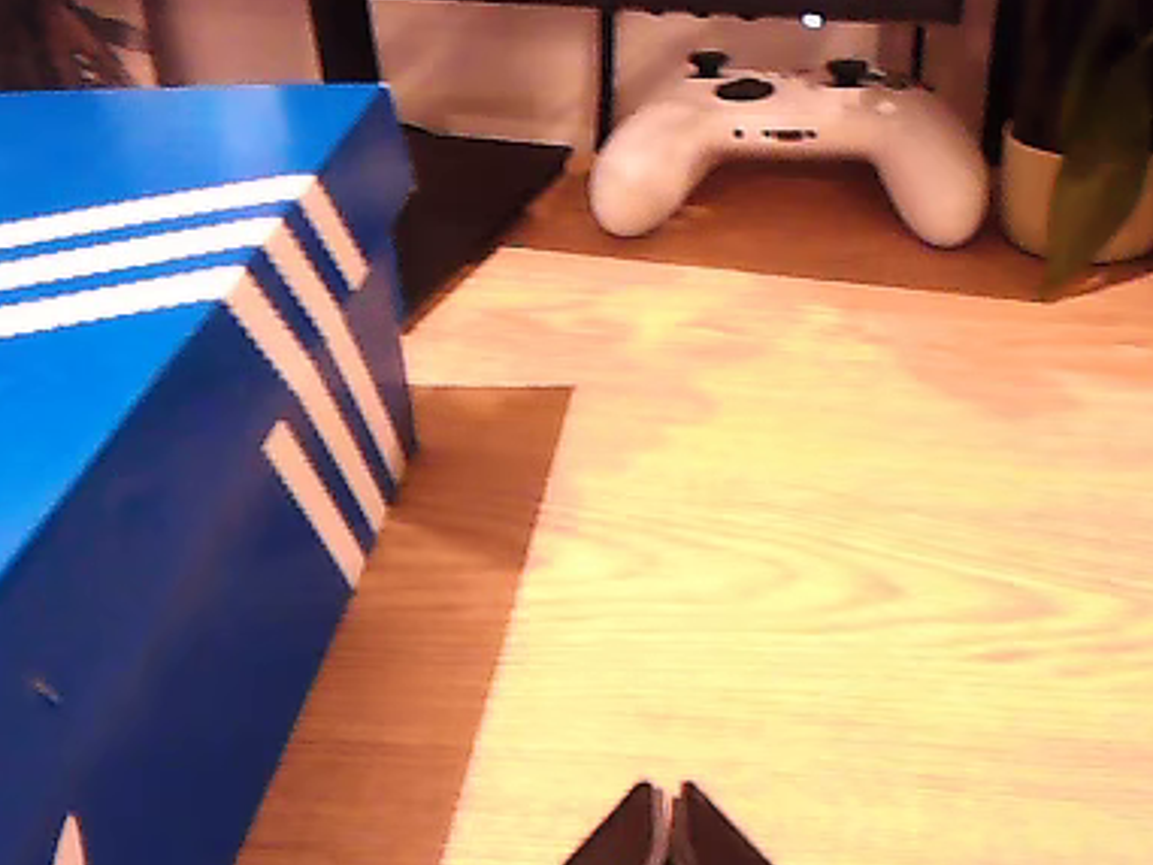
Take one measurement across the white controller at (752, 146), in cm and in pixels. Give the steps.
True size ≈ 14.7 cm
Opposite edges: (611, 141), (980, 155)
Size in pixels = √((980 − 611)² + (155 − 141)²) = 369 px
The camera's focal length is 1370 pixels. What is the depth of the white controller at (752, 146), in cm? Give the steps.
Distance from the camera = focal length × true size / size in pixels = 1370 × 14.7 / 369 = 54.6 cm
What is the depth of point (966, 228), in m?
0.544
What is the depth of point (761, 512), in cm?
40.1
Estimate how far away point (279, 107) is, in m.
0.358
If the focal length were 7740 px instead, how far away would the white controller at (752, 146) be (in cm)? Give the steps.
Distance from the camera = focal length × true size / size in pixels = 7740 × 14.7 / 369 = 308.3 cm
